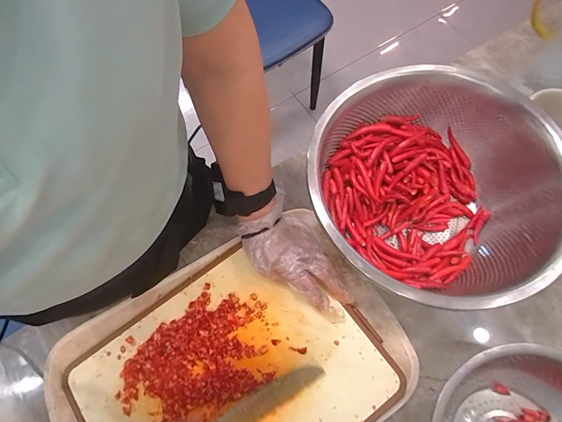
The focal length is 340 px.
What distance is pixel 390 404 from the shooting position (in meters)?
0.400

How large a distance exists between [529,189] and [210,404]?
1.510ft

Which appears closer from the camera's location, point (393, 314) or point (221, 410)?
point (221, 410)

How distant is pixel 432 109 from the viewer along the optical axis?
48.0 centimetres

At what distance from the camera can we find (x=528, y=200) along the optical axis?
1.412ft

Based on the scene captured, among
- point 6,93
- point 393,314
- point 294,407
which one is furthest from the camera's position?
point 393,314

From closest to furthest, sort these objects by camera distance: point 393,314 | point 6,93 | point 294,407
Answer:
point 6,93, point 294,407, point 393,314

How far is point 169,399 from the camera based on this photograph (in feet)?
1.298

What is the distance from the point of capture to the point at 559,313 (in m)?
0.462

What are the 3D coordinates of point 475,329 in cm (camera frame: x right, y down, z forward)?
(24.4, 15.1, 44.9)

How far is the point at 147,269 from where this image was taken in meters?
0.418

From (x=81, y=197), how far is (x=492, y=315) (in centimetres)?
48.5

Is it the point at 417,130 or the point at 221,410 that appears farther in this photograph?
the point at 417,130

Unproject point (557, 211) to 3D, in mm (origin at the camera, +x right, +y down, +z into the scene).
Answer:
(293, 0, 385)

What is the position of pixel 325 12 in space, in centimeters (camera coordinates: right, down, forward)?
(12.0, -55.6, 95.9)

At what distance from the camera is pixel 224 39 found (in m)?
0.278

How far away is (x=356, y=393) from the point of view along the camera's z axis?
0.400m

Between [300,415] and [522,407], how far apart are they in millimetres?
261

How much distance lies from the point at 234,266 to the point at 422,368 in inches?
10.52

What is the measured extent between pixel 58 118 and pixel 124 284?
33.3 cm

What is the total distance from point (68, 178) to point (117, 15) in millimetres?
77

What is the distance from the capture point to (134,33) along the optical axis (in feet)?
0.503

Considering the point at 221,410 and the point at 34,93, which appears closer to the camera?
the point at 34,93
